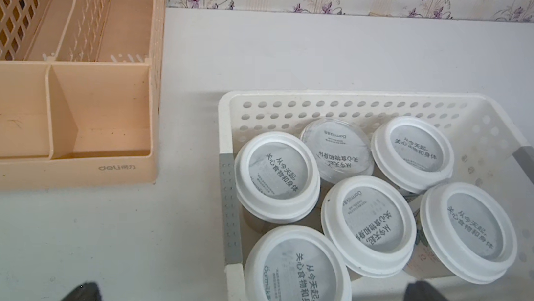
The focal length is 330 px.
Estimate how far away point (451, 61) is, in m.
0.531
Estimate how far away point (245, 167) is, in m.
0.257
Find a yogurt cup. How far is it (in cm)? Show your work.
Location: (297, 283)
Opposite edges: (245, 292), (351, 286)
Span in the image = sqrt((351 - 245)**2 + (292 - 286)**2) = 106 px
True span ~ 6.7 cm
Distance from the camera = focal length * true span / span in the image = 330 * 6.7 / 106 = 20.9 cm
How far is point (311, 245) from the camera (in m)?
0.228
